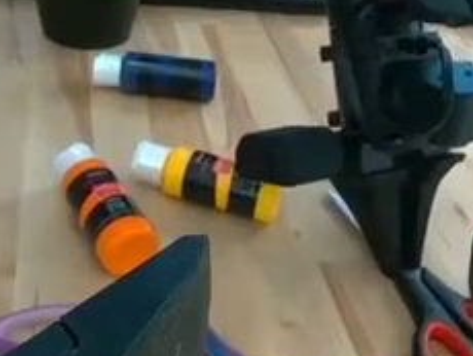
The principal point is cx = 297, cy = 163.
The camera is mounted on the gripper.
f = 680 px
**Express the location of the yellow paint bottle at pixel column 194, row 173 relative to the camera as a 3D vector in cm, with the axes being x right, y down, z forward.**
(-6.4, 1.1, 43.3)

